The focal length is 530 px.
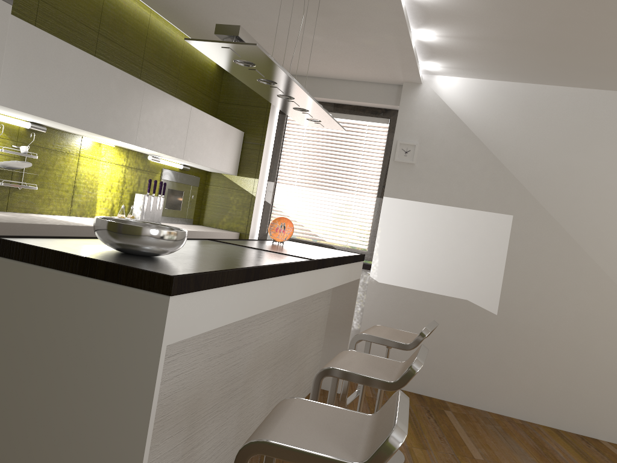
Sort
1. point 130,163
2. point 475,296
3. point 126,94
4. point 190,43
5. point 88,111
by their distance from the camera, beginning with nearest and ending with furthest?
point 190,43 → point 88,111 → point 126,94 → point 130,163 → point 475,296

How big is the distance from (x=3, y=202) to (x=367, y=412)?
9.20ft

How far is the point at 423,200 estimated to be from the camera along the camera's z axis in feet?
15.3

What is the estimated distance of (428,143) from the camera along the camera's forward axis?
4655mm

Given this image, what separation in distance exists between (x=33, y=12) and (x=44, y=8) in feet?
0.30

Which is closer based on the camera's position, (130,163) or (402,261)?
(130,163)

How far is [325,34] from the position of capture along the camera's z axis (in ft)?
12.6

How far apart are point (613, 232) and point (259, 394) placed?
3.10 meters

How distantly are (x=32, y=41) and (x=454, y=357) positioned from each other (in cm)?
381

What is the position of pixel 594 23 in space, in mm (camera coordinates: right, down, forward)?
(1675, -1220, 3130)

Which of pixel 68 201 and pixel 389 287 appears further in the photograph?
pixel 389 287

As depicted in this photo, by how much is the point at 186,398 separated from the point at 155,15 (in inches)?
124

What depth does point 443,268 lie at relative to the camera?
4.60m

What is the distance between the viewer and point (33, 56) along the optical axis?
8.84 feet

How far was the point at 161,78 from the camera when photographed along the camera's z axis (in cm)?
434

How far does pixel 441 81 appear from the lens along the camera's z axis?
4.63 m

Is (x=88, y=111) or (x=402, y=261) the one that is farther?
(x=402, y=261)

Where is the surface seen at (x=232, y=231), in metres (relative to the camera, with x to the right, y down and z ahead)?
(-0.74, 0.00, 5.21)

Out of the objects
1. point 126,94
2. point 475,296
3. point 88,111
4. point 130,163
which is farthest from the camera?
point 475,296

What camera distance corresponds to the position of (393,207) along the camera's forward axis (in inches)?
186

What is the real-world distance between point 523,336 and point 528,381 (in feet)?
1.20

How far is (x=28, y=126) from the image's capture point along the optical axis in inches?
122

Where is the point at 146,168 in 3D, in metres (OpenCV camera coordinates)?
(-1.32, -0.51, 4.36)
